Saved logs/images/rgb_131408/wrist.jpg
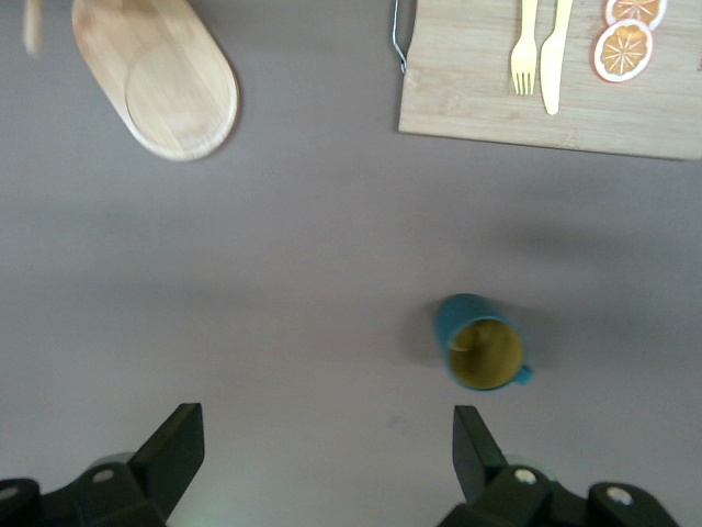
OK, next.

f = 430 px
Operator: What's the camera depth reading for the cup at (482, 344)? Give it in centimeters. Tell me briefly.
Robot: 49.4 cm from the camera.
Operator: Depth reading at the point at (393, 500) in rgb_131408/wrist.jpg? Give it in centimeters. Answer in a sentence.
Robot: It's roughly 57.9 cm from the lens.
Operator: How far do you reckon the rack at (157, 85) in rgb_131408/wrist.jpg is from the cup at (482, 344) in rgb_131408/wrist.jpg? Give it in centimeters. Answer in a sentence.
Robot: The distance is about 47.1 cm.
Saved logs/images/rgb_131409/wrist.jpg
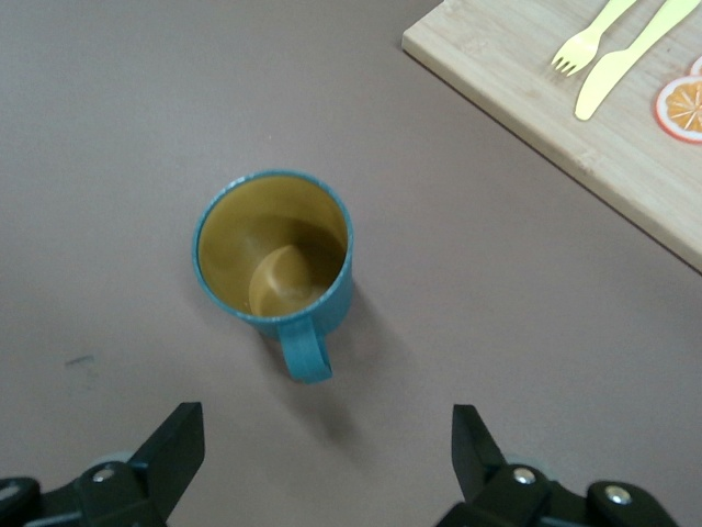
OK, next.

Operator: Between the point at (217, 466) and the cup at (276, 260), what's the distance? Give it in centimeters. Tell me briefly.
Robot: Somewhere around 14.3 cm.
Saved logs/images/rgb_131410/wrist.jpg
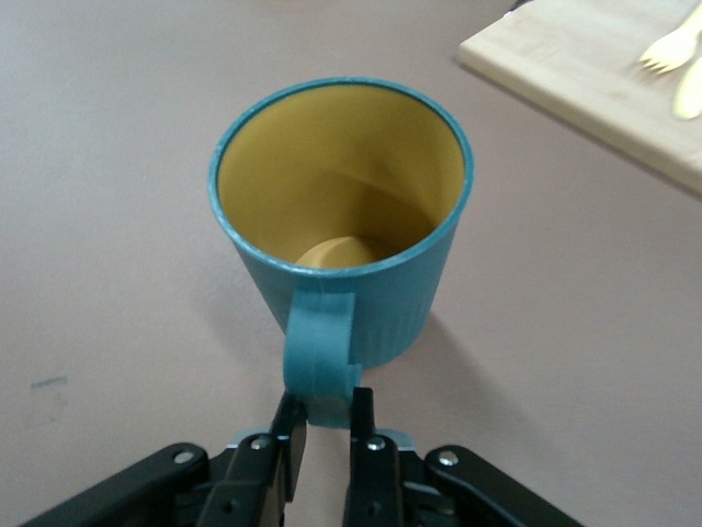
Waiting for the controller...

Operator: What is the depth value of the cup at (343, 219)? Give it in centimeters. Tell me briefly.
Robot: Roughly 19.4 cm.
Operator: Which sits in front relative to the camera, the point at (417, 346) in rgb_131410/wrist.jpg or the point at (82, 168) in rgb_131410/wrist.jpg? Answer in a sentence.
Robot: That would be the point at (417, 346) in rgb_131410/wrist.jpg.
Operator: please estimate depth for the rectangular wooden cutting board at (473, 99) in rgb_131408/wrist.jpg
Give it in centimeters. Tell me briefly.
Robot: Around 45.4 cm.
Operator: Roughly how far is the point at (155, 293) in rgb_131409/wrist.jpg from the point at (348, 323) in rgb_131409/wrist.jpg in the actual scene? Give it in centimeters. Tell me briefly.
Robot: Approximately 14.3 cm.
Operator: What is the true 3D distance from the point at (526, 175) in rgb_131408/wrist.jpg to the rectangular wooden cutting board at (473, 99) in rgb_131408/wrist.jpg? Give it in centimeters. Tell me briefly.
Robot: Straight line: 10.7 cm.
